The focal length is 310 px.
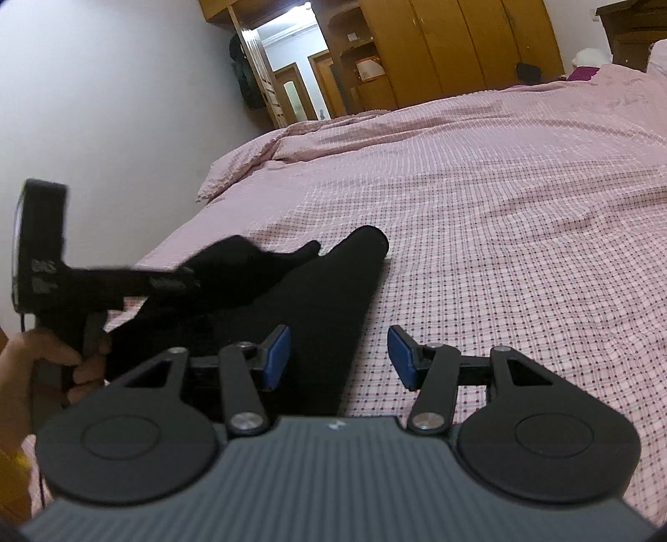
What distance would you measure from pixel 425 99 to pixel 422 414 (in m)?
3.114

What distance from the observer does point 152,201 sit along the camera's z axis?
1844mm

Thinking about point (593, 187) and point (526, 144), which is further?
point (526, 144)

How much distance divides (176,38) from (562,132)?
3.039m

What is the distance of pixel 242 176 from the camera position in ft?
3.920

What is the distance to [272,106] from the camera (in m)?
2.823

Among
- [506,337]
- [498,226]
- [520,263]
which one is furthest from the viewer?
[498,226]

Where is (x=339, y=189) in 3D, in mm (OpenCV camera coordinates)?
(3, -152, 606)

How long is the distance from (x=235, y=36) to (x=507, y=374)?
369.6 centimetres

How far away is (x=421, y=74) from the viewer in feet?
8.098

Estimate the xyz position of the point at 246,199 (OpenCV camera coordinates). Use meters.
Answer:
(-0.265, -0.189, 0.857)

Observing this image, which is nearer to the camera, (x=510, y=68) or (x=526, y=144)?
(x=526, y=144)

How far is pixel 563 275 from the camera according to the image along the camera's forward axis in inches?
8.54

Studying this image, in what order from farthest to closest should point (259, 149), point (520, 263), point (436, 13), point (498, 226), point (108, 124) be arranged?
point (436, 13) → point (108, 124) → point (259, 149) → point (498, 226) → point (520, 263)

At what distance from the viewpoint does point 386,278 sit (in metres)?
0.303

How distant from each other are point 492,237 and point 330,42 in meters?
3.543

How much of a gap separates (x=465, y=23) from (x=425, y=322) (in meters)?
3.095

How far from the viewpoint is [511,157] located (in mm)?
466

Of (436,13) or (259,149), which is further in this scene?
(436,13)

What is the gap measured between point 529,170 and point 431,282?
0.948 feet

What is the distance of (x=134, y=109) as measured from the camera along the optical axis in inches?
65.40

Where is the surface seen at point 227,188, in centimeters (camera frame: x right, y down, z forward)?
(-45.2, -31.4, 118.8)

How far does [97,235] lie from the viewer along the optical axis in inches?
55.91
